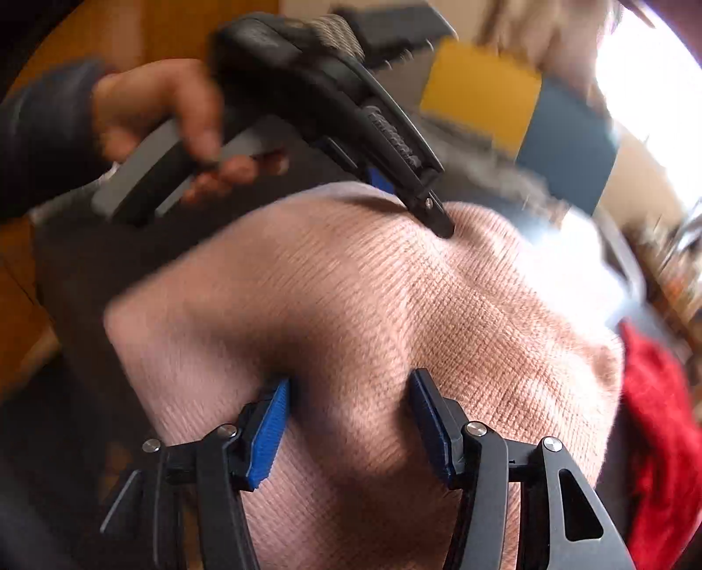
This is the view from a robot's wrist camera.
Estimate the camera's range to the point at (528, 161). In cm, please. It's 68 cm away.
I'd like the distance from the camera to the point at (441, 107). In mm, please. I'd estimate 712 mm.
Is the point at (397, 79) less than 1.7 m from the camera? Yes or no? Yes
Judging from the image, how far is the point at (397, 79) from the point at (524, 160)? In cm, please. Looks like 54 cm.
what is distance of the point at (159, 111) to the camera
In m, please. I'd estimate 0.09 m.
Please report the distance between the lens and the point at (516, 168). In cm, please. I'd estimate 64 cm.
